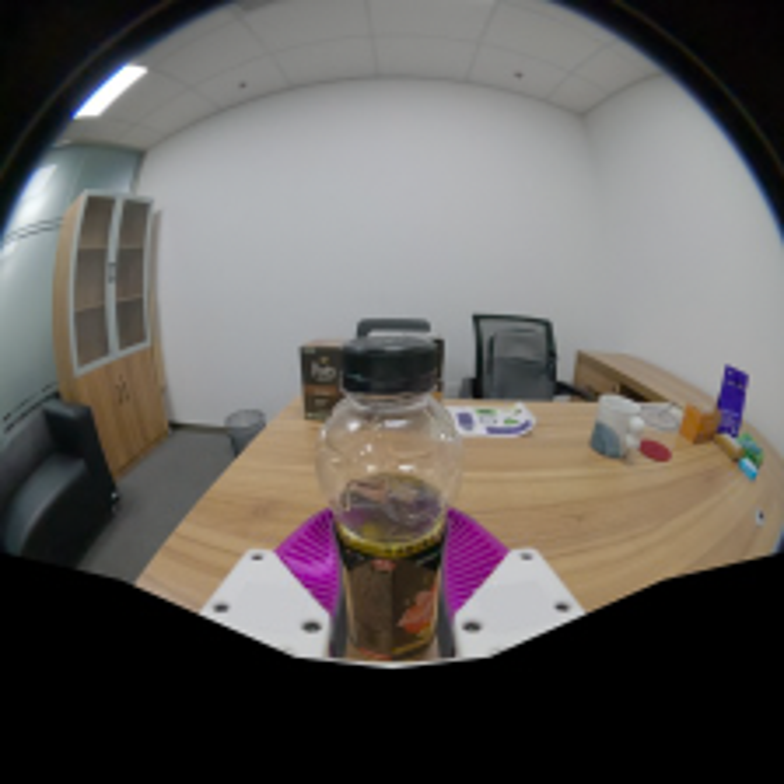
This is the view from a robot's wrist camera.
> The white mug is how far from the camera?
16 in, roughly.
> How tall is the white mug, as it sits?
It's 4 in tall.
